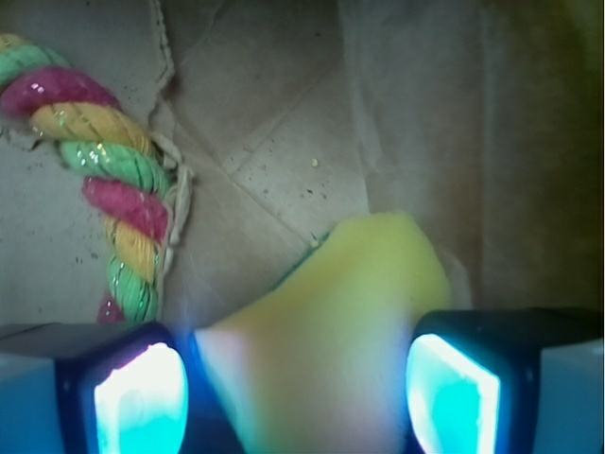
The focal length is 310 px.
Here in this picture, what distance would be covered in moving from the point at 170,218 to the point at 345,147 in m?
0.055

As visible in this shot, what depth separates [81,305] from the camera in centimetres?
7.8

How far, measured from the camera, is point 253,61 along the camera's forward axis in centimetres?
9.0

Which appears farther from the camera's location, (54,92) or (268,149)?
(268,149)

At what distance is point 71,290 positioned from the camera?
7.8 centimetres

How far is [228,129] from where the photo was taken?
0.091m

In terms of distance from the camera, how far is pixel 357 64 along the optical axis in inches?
3.72

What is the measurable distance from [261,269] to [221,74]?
0.189ft

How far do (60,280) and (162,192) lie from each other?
0.035 m

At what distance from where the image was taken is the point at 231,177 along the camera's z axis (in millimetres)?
91

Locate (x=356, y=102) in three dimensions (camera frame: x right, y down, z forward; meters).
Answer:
(0.022, -0.040, 0.096)

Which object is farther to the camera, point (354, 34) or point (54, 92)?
point (354, 34)

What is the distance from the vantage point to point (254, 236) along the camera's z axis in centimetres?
9.0

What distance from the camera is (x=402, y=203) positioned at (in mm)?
96

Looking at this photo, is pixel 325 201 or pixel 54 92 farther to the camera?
pixel 325 201

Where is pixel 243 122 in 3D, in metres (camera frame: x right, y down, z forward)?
(-0.013, -0.032, 0.091)

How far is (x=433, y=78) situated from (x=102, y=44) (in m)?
0.095
